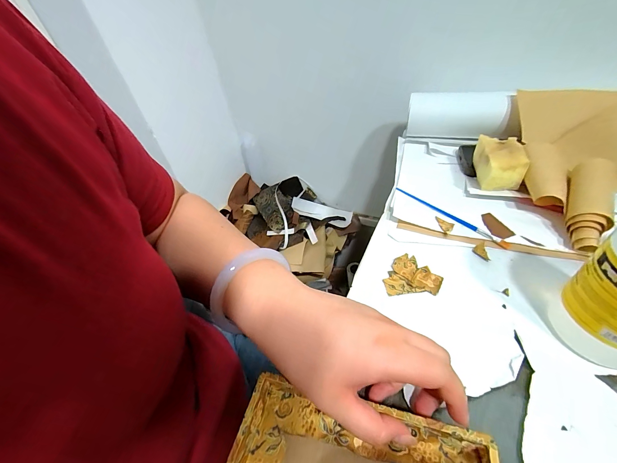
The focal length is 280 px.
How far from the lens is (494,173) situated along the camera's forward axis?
1.159ft

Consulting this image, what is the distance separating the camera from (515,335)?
26.1 cm

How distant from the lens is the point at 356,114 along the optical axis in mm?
636

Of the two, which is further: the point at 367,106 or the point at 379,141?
the point at 379,141

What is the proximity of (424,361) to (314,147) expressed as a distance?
0.681 meters

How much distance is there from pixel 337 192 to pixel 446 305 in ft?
2.052

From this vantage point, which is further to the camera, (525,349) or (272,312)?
(525,349)

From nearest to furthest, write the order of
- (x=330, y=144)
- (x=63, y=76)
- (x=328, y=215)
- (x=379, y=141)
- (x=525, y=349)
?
(x=63, y=76) < (x=525, y=349) < (x=379, y=141) < (x=330, y=144) < (x=328, y=215)

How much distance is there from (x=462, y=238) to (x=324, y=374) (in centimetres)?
25.2

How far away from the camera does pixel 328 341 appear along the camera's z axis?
195 mm

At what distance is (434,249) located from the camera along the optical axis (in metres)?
0.341

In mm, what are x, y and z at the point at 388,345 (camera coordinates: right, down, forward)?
(54, 77, 193)

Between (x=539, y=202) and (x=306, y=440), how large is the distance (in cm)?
35.9

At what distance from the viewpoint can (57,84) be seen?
0.174m

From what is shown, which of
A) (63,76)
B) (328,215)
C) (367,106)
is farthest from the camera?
(328,215)

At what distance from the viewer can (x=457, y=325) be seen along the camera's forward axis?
275 mm

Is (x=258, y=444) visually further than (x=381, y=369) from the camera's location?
Yes

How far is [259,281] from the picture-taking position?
0.771 ft

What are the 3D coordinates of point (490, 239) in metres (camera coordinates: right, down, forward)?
(0.216, 0.010, 0.338)

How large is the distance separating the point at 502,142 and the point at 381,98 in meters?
0.257

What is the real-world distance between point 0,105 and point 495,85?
60.6 centimetres

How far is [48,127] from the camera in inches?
6.43

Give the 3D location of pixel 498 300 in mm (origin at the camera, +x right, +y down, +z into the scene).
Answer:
(192, 70, 287)
